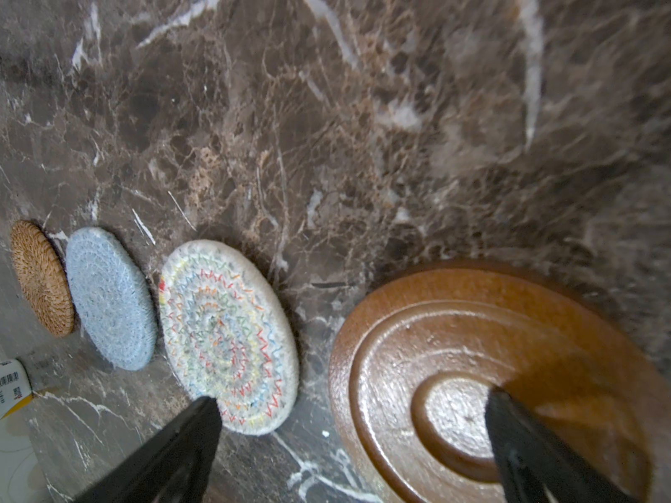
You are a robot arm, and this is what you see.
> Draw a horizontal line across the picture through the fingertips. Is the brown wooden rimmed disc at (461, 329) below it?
No.
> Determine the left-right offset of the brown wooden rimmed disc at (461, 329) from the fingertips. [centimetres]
Right: 3.5 centimetres.
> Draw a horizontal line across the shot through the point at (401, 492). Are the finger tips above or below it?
Above.
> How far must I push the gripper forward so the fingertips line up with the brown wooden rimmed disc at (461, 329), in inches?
0.3 inches.
